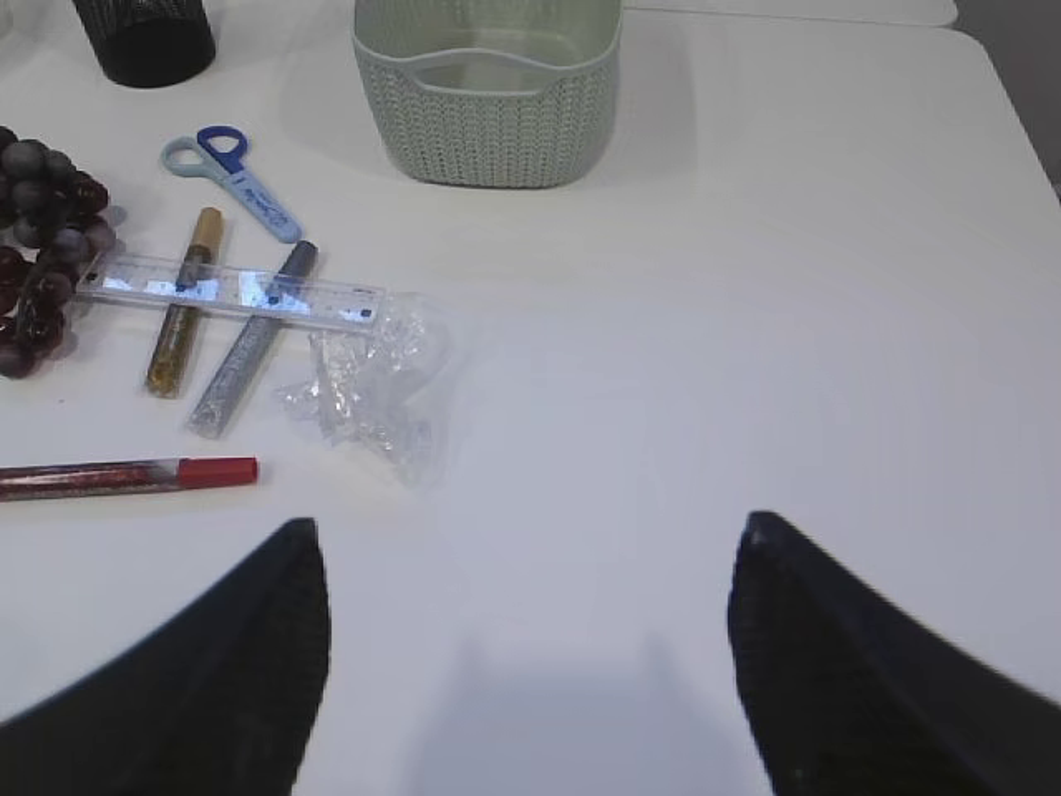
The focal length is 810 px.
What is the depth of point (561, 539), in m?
0.372
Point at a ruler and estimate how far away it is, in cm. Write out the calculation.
Position in the image: (120, 277)
Edges: (85, 273), (378, 310)
Span in the image = √((378 − 85)² + (310 − 273)²) = 295 px
True span ≈ 15.8 cm
Distance from the camera = focal length × true span ÷ span in the image = 810 × 15.8 ÷ 295 = 43.4 cm
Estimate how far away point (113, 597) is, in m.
0.347
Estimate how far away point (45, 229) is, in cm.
44.6
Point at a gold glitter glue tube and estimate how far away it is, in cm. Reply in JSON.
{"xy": [174, 344], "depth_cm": 41.9}
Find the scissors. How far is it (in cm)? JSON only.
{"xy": [222, 166], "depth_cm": 51.4}
